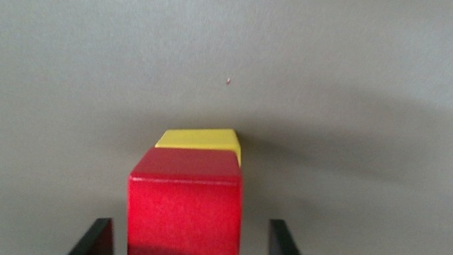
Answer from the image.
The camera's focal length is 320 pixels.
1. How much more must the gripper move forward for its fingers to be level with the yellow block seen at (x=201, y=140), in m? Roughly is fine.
Along where the gripper points, the separation between its tips and the yellow block seen at (x=201, y=140) is 0.03m.
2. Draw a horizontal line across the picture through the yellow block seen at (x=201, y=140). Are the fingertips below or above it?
In the picture, the fingertips are below the yellow block seen at (x=201, y=140).
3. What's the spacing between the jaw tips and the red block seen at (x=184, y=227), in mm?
Straight-line range from the fingertips to the red block seen at (x=184, y=227): 38mm.
